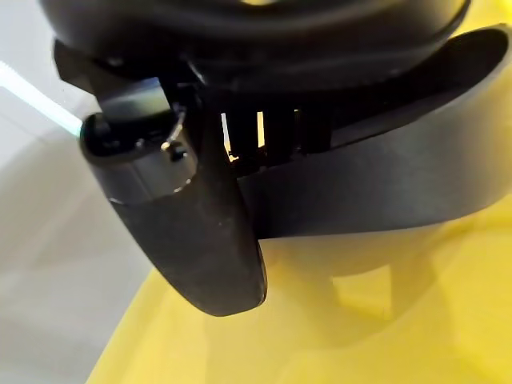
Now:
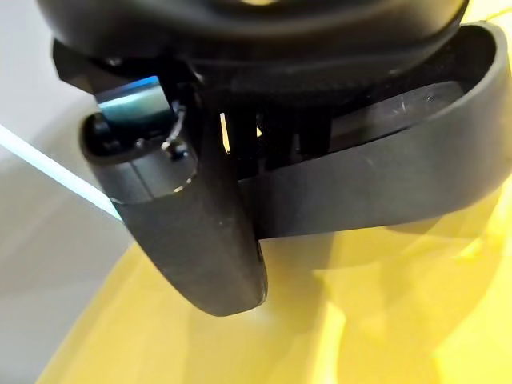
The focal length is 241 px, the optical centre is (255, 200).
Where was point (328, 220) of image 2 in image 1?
moved
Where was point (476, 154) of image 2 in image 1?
moved
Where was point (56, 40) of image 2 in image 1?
on the gripper
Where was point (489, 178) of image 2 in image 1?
moved
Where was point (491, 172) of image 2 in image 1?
moved
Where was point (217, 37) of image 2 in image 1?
on the gripper
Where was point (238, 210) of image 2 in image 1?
on the gripper
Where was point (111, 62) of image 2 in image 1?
on the gripper
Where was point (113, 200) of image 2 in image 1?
on the gripper
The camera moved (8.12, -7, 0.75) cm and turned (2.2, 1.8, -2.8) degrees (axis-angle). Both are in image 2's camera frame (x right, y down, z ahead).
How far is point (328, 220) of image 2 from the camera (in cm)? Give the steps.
Match in image 1: it moved, so can't triangulate
Estimated depth ≈ 8.4 cm
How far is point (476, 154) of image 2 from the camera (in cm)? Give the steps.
Match in image 1: it moved, so can't triangulate
Estimated depth ≈ 6.7 cm
